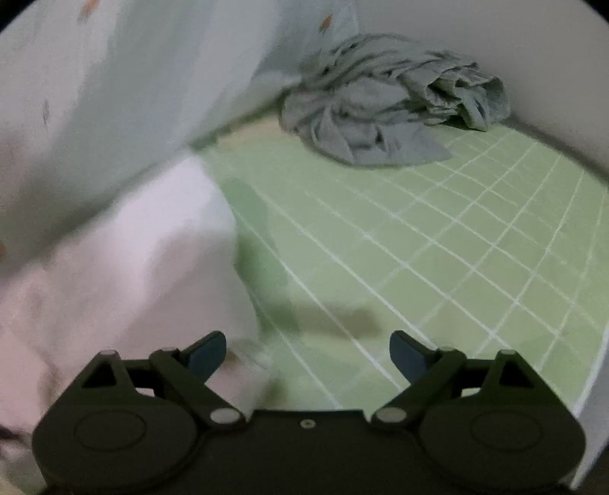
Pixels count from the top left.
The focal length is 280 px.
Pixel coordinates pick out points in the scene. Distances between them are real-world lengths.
| measured distance pixel (310,24) to pixel (284,241) | 51 centimetres |
| 3D dist pixel (471,241) to pixel (527,150) | 25 centimetres |
| camera range to pixel (260,148) | 42 centimetres |
| camera-to-pixel (426,97) distance | 33 centimetres |
| lens-to-pixel (471,241) distance | 24 centimetres |
| pixel (310,24) vs pixel (527,150) closest | pixel (527,150) |
| pixel (379,287) depth estimate | 23 centimetres |
| 3D distance between pixel (379,287) and pixel (426,97) | 30 centimetres |
